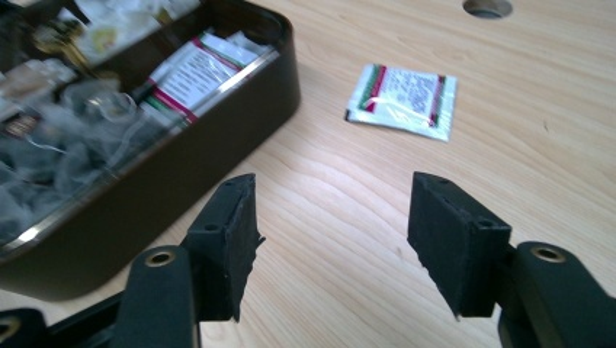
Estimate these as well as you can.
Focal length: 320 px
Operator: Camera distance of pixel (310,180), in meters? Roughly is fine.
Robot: approximately 0.23 m
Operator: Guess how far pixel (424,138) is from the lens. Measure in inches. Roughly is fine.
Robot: approximately 10 in
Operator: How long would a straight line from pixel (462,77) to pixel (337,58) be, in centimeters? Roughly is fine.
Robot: approximately 12 cm
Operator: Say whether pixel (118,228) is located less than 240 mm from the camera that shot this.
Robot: yes
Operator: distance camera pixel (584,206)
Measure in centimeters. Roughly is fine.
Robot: approximately 20 cm
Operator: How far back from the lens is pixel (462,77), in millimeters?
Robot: approximately 280 mm
